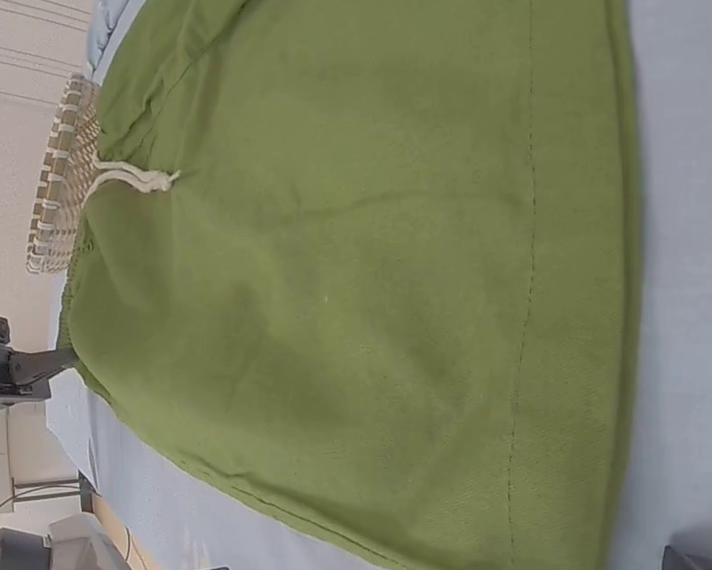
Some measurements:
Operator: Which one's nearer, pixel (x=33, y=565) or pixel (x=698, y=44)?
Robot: Pixel (x=698, y=44).
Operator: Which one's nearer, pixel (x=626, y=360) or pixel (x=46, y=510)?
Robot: Pixel (x=626, y=360).
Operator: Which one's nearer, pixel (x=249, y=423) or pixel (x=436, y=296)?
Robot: Pixel (x=436, y=296).
